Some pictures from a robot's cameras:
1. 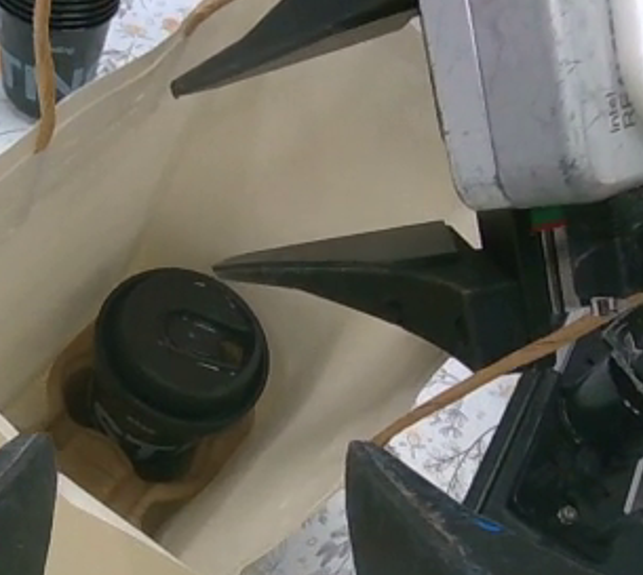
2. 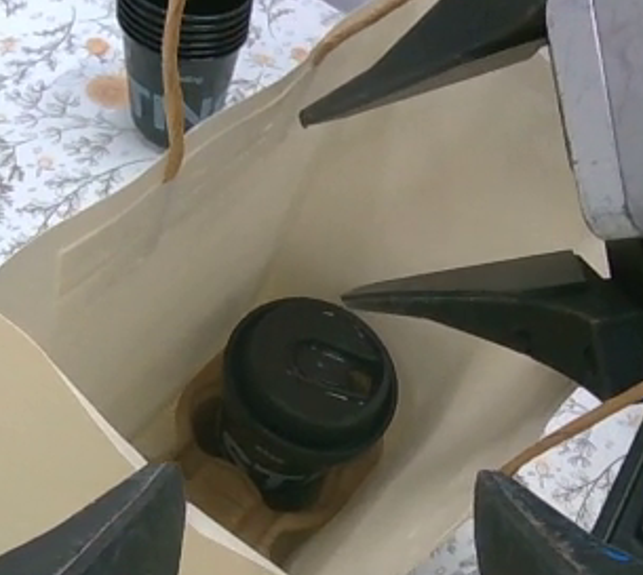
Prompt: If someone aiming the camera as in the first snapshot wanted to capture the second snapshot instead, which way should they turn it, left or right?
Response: left

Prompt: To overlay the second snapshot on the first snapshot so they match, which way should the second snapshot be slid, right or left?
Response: left

